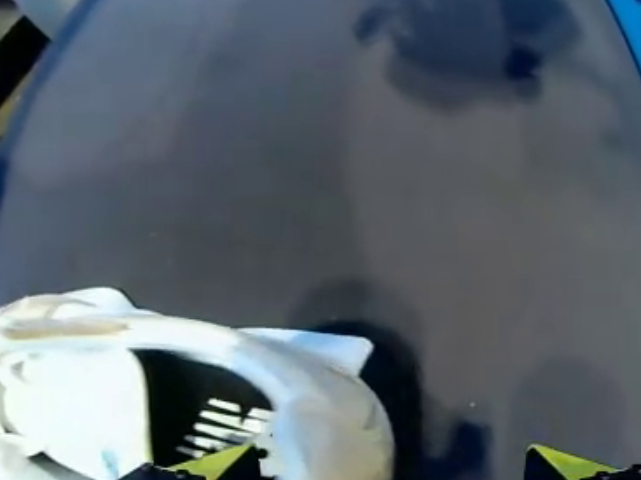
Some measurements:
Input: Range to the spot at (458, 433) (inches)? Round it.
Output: 6
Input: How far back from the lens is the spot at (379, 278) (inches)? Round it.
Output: 7
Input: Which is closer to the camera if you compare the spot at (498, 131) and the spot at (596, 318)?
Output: spot at (596, 318)
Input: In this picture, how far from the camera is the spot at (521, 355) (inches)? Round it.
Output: 7
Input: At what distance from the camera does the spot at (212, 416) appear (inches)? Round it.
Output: 6
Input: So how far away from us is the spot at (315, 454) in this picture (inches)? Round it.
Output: 3
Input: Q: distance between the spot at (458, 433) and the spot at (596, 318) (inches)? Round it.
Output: 4
